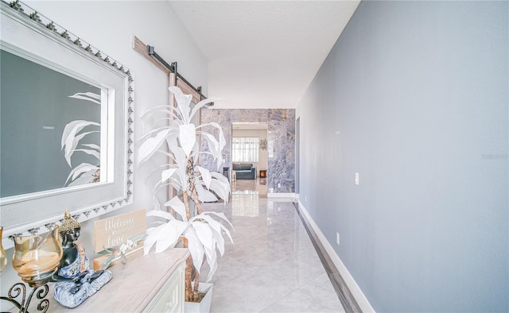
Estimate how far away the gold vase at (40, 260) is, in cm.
73.9
